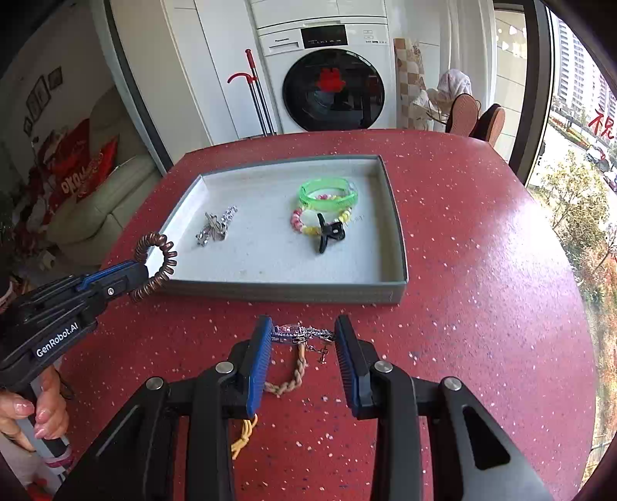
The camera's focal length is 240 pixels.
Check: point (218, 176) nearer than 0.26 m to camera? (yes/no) No
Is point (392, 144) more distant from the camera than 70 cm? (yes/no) No
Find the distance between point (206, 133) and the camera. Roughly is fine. 88 cm
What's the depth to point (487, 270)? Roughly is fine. 20 cm
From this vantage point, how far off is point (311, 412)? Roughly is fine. 16 cm
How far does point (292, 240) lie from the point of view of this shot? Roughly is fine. 27 cm
